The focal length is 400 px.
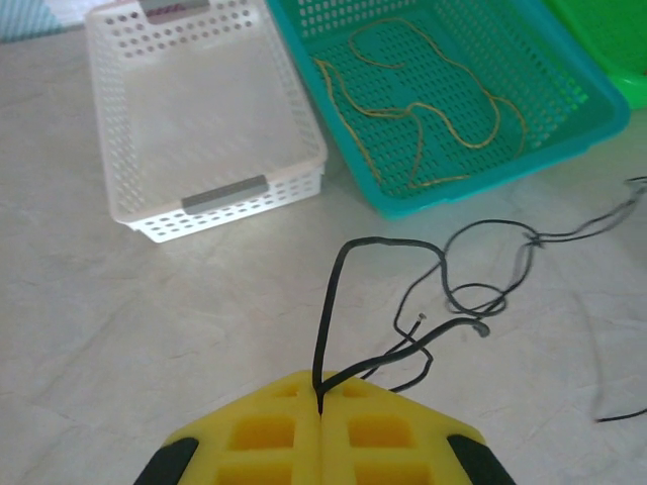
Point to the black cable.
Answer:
[326, 313]

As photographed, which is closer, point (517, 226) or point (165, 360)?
point (165, 360)

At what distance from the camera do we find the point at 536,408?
1.192 feet

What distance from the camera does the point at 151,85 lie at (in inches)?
20.27

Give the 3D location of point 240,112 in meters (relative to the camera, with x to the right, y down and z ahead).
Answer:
(-0.097, -0.164, 0.495)

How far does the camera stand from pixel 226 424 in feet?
0.221

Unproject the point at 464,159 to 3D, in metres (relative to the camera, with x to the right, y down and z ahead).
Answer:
(0.170, -0.098, 0.457)

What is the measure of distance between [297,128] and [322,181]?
0.233ft

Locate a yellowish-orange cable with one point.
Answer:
[409, 111]

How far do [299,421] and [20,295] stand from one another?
0.471m

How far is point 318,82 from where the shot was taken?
1.248ft

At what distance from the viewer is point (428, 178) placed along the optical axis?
0.451 metres

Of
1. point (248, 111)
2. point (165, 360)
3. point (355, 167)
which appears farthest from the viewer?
point (248, 111)

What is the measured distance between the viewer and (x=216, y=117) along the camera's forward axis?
0.493m

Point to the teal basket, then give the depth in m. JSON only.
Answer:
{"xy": [485, 177], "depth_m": 0.336}

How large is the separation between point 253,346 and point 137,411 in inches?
4.84

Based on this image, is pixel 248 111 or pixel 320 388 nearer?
pixel 320 388

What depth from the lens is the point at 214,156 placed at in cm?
47.2

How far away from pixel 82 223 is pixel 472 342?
44.1cm

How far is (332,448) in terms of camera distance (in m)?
0.061
